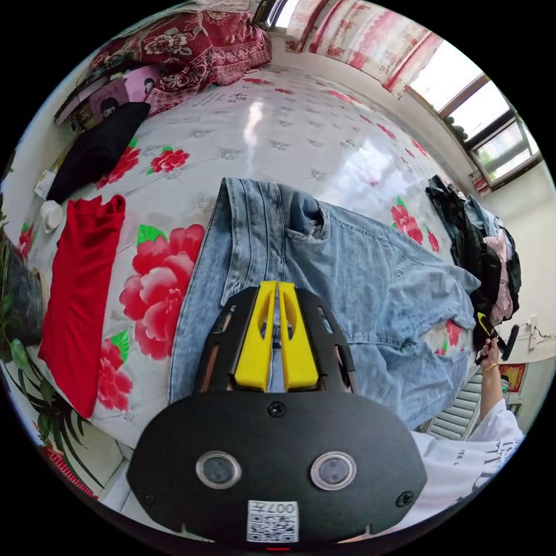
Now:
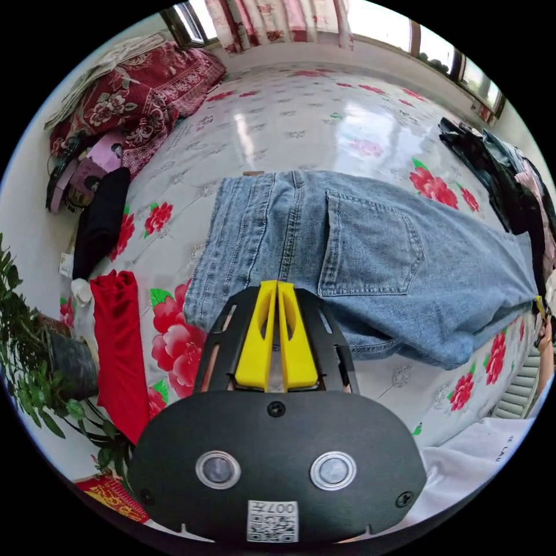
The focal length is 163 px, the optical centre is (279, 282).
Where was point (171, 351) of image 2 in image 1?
[147, 296]
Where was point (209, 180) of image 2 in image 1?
[233, 148]
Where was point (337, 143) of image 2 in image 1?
[345, 164]
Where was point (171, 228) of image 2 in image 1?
[182, 173]
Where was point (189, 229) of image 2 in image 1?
[203, 181]
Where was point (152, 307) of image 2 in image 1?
[136, 244]
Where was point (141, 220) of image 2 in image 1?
[147, 157]
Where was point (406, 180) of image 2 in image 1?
[387, 210]
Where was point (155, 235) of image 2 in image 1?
[161, 175]
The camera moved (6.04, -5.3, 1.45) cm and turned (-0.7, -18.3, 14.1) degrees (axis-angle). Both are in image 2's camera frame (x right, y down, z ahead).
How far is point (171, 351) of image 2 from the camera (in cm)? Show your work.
In image 1: (147, 296)
Lens distortion: too large to triangulate
Estimated depth ~ 19.6 cm
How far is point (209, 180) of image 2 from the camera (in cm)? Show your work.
In image 1: (233, 148)
Lens distortion: too large to triangulate
Estimated depth ~ 25.1 cm
